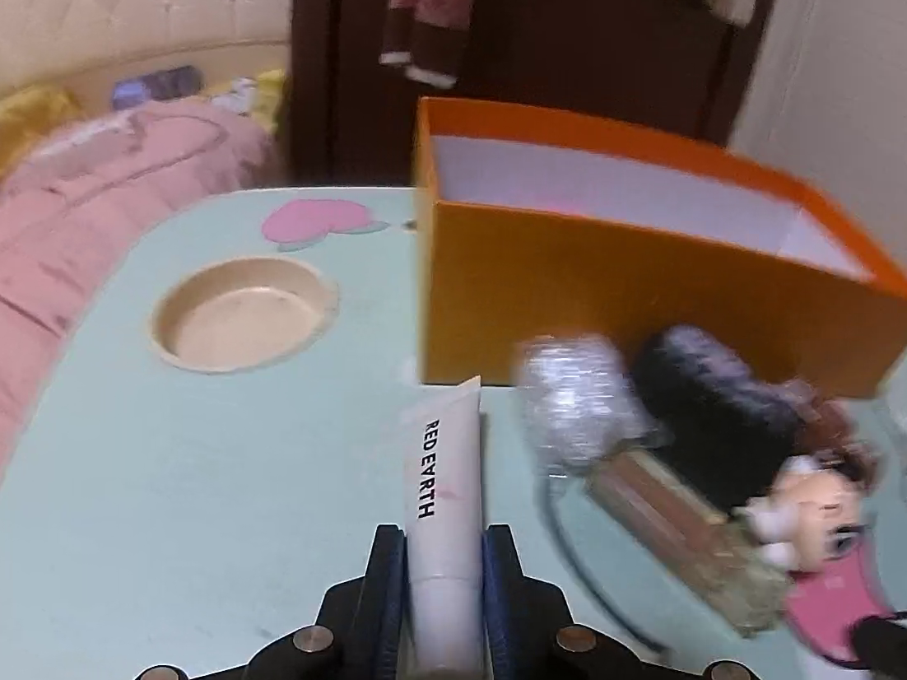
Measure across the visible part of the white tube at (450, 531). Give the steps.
Actual size ≈ 1.8 cm
Edges: (406, 532), (480, 531)
Size in the image = √((480 - 406)² + (532 - 531)²) = 74 px
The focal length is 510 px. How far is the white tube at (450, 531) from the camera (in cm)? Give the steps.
Depth = focal length · actual size / size in the image = 510 · 1.8 / 74 = 12.4 cm
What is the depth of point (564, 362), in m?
0.15
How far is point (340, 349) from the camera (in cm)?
18.4
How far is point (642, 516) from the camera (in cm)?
13.0
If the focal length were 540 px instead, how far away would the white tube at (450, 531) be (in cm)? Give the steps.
Depth = focal length · actual size / size in the image = 540 · 1.8 / 74 = 13.1 cm
